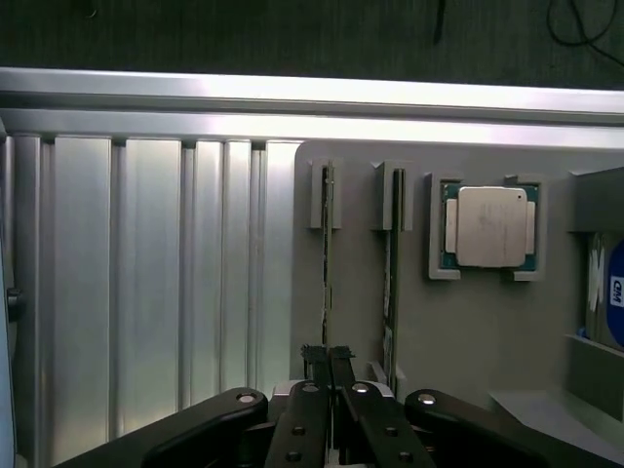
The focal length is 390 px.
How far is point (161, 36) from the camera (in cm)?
103.1
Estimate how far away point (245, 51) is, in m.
1.044
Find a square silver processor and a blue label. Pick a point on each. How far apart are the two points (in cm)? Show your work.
Square silver processor: at (492, 241), depth ~ 20.4 cm
Blue label: at (614, 297), depth ~ 19.7 cm
Difference in the image plane ~ 6.7 cm
Depth difference = 20.4 - 19.7 = 0.7 cm
Total distance = sqrt(difference in the image plane**2 + depth difference**2) = sqrt(6.7**2 + 0.7**2) = 6.7 cm
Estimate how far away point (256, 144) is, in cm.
22.3
